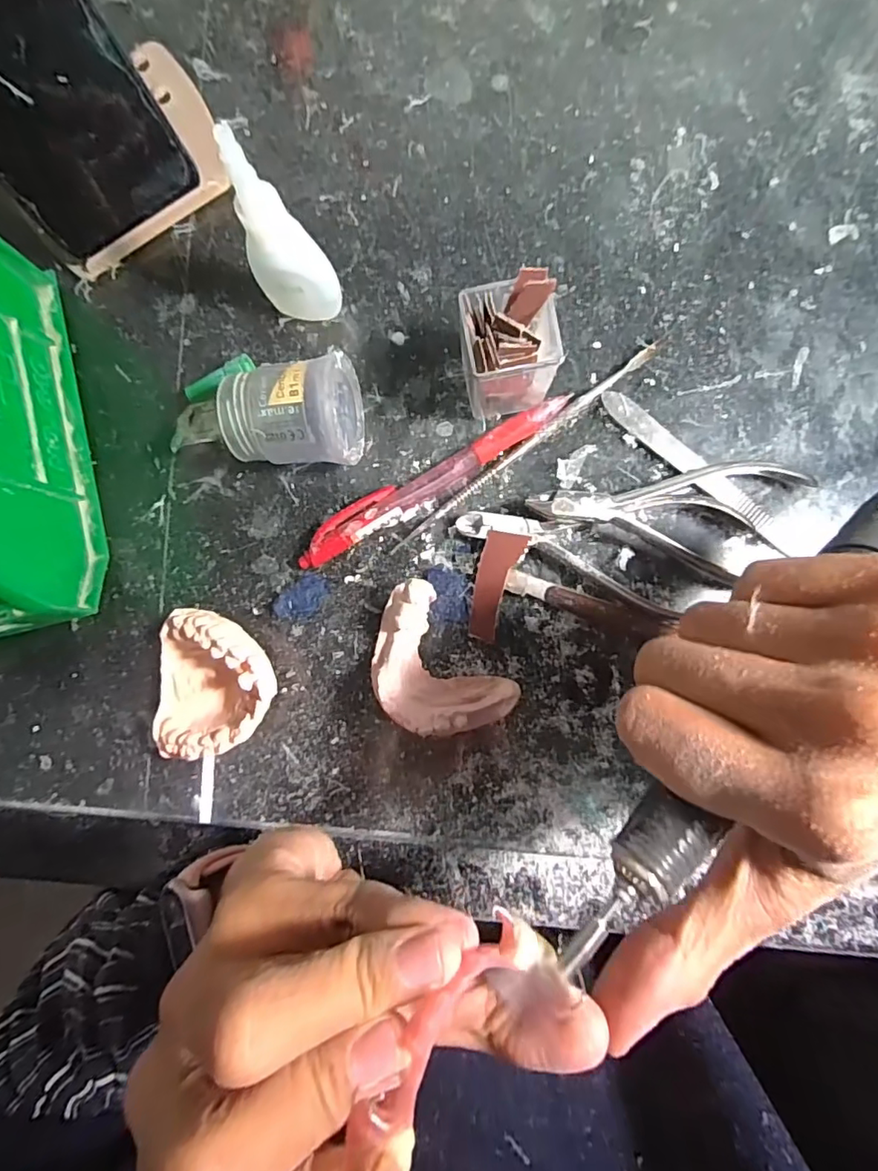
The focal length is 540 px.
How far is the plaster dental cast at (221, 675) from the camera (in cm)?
23.8
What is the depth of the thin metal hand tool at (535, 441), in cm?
24.5
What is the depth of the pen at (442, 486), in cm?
24.5
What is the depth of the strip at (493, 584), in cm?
24.0
